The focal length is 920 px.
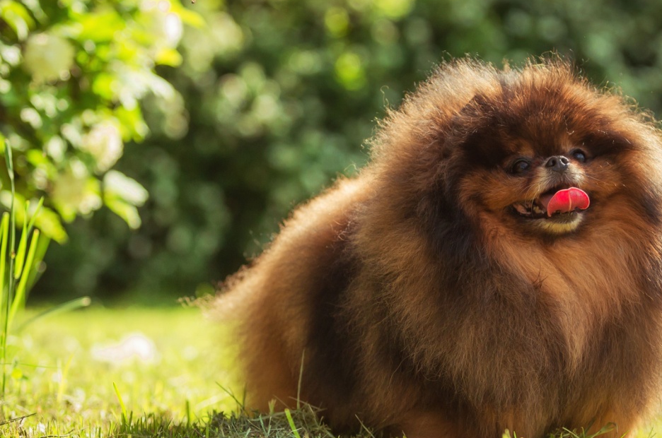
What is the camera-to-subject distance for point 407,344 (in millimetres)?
2802

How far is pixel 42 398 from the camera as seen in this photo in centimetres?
358

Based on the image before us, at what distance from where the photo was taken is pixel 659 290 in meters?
2.83

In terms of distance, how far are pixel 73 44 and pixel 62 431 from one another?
1554mm

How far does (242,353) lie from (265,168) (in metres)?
4.29

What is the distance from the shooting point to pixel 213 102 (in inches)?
291

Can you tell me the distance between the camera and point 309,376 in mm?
3143

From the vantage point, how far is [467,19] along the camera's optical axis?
7.68 m

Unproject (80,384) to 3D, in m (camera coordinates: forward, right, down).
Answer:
(3.95, -1.04, 0.69)

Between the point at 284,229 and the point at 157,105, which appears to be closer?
the point at 284,229

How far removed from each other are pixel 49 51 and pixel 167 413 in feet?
4.67

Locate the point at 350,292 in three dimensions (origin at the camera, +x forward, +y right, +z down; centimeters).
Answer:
(295, 6, 24)

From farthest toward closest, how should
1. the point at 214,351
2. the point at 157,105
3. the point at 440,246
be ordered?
the point at 157,105, the point at 214,351, the point at 440,246

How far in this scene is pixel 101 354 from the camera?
15.7 ft

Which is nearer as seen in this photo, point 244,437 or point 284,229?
point 244,437

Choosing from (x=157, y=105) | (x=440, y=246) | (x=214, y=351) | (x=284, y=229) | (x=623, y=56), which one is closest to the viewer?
(x=440, y=246)

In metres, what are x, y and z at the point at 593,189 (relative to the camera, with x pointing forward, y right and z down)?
(2.82, 0.82, -0.09)

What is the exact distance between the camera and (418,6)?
25.9ft

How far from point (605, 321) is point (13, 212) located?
2076 millimetres

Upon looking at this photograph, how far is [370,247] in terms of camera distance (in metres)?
2.87

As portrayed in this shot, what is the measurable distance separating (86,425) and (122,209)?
1182 millimetres

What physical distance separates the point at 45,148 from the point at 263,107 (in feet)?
12.1

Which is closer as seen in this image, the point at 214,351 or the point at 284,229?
the point at 284,229
